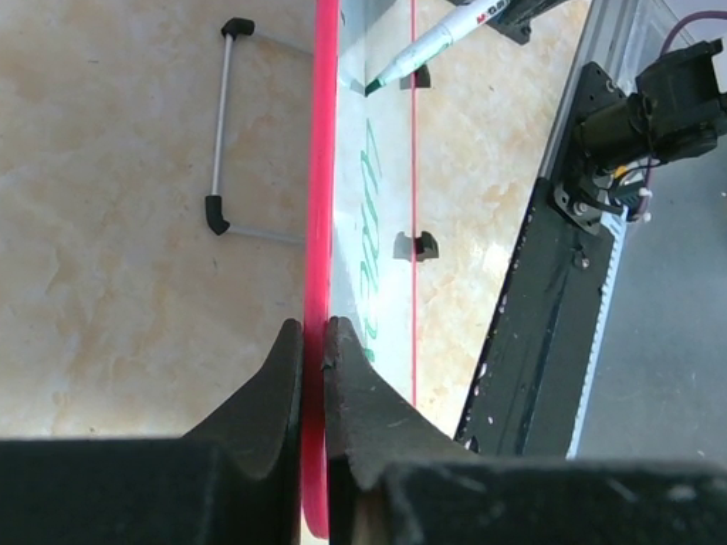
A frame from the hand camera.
Which direction and how far sideways to align the fingertips with the marker at pixel (486,4) (cm)? Number only. Positive means right. -> +5.8
How far must the jaws travel forward to reach the level of the marker at pixel (486,4) (cm)? Number only. -> 12.1
